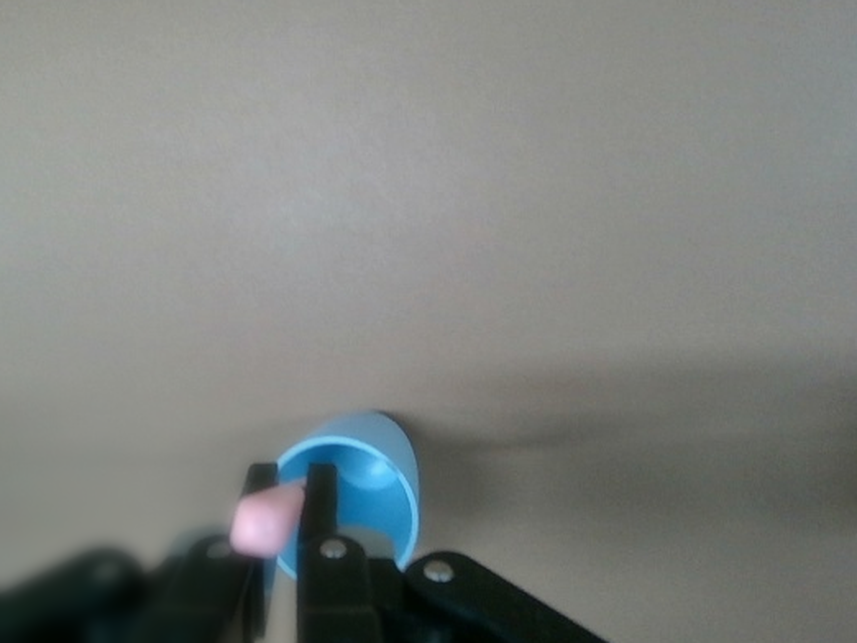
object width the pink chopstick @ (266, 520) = 1.3cm
